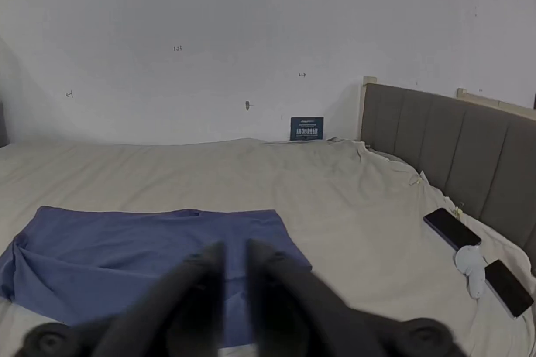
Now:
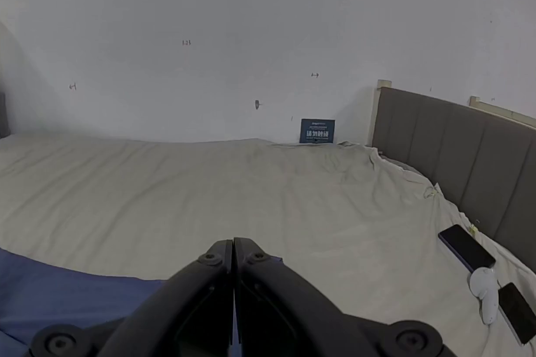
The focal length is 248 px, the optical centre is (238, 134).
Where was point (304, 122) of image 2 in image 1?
[294, 120]
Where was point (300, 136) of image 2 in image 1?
[290, 134]
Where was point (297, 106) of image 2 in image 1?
[286, 105]
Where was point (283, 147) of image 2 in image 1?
[274, 145]
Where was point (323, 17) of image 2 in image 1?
[307, 19]
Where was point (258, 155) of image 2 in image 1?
[249, 153]
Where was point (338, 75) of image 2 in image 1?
[325, 74]
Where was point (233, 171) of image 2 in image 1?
[226, 169]
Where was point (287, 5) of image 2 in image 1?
[273, 8]
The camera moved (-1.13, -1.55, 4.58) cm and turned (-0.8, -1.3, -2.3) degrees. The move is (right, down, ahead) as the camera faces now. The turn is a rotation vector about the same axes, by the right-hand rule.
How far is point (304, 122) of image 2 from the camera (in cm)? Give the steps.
Same point in image 1: (294, 120)
Lens distortion: small
With the camera's turn undone = (294, 120) rotated by (0.8, 1.3, 2.3) degrees = (301, 119)
Shift in x = 301 − 304 = -3 px, too small to triangulate
Estimated depth ≈ 117.9 cm
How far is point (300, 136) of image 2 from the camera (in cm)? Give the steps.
Same point in image 1: (290, 134)
Lens distortion: small
With the camera's turn undone = (290, 134) rotated by (0.8, 1.3, 2.3) degrees = (296, 133)
Shift in x = 296 − 300 = -4 px, too small to triangulate
Estimated depth ≈ 119.7 cm
